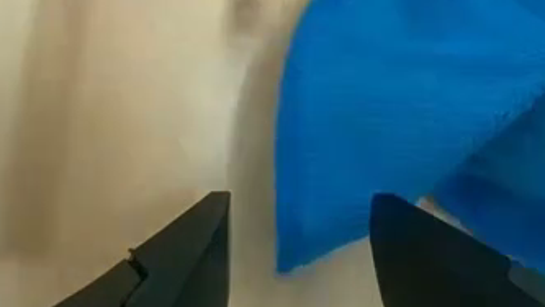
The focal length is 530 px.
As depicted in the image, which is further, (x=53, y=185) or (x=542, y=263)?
(x=542, y=263)

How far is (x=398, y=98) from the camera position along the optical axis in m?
0.12

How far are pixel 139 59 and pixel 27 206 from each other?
0.04 metres

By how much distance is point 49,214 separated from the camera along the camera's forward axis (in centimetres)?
11.5

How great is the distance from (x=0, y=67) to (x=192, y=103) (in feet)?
0.14

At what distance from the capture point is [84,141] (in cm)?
11.6

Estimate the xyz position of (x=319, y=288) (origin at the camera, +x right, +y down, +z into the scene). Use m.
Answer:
(0.011, 0.033, 0.133)

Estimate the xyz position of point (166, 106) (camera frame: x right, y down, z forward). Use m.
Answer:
(-0.025, -0.011, 0.121)

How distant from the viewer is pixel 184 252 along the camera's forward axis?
77 mm

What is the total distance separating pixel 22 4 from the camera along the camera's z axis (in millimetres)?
112

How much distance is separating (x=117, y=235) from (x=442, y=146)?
2.93 inches

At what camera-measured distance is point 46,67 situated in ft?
0.37

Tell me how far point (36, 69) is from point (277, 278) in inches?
2.89

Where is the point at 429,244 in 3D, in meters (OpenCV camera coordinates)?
(0.023, 0.014, 0.081)

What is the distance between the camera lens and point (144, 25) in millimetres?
120

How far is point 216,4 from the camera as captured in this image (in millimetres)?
124

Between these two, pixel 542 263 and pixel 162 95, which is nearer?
pixel 162 95

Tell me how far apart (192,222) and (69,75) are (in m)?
0.05

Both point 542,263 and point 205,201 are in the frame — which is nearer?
point 205,201

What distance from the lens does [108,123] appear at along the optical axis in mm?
118

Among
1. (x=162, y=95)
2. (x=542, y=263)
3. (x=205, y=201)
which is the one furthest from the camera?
(x=542, y=263)

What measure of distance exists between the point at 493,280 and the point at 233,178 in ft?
0.23

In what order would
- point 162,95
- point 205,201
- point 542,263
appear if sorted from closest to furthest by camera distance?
point 205,201
point 162,95
point 542,263
